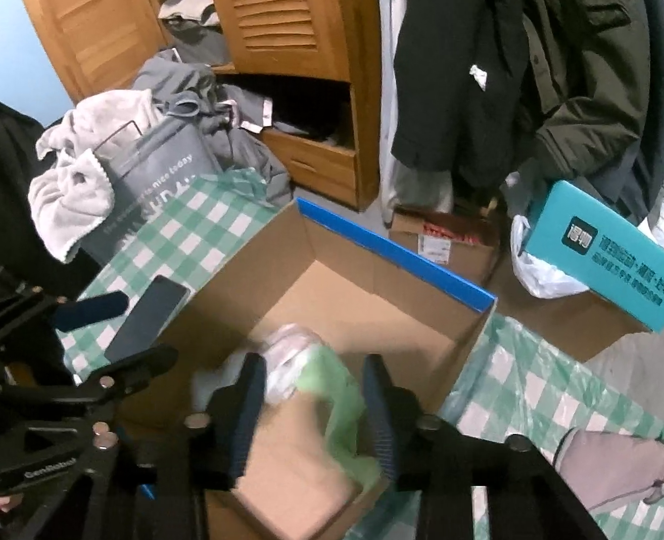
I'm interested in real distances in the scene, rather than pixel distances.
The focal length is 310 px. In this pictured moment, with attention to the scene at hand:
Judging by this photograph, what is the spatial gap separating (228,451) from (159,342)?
0.23m

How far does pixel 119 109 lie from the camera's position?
1.773ft

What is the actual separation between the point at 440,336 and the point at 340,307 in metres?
0.12

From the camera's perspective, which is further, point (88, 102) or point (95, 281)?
point (88, 102)

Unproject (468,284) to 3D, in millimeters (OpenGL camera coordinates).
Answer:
(112, -11, -237)

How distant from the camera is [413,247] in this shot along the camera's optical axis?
0.71 metres

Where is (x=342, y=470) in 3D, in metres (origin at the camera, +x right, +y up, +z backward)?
(0.013, -0.198, -0.263)

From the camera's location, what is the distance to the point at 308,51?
0.58m

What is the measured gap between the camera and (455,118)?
449 millimetres

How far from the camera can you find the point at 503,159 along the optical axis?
455 millimetres

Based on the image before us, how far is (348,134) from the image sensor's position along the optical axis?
1.05 m

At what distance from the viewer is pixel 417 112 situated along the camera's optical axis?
0.47 meters

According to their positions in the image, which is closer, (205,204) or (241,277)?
(241,277)

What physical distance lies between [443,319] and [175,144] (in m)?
0.55

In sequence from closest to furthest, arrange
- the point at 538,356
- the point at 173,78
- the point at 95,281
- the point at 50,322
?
the point at 50,322 < the point at 538,356 < the point at 95,281 < the point at 173,78

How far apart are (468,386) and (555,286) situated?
272 millimetres

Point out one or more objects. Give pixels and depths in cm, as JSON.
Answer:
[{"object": "green cloth", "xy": [339, 398], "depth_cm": 28.2}]

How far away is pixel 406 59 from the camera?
0.42 m
